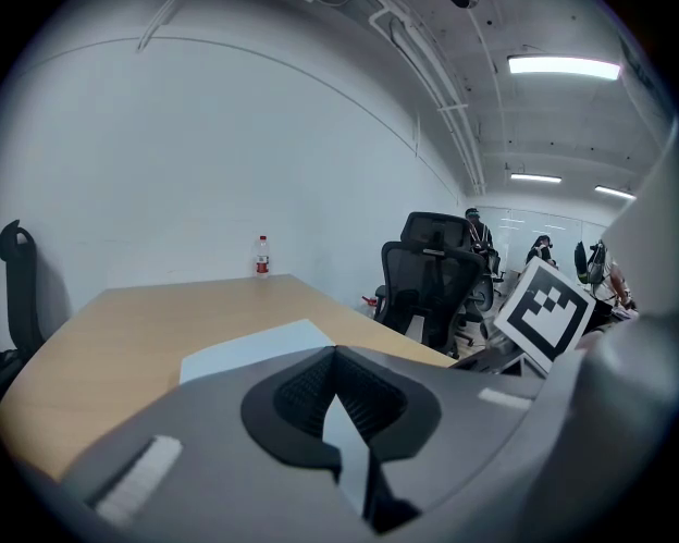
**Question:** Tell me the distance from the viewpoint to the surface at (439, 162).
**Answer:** 2.145 metres.

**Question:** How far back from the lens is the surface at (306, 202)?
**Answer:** 0.937 metres.

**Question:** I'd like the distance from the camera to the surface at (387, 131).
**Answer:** 1.273 metres.

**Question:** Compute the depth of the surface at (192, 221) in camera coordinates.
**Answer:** 0.574 metres.

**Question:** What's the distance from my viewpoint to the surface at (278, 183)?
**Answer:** 0.801 metres.

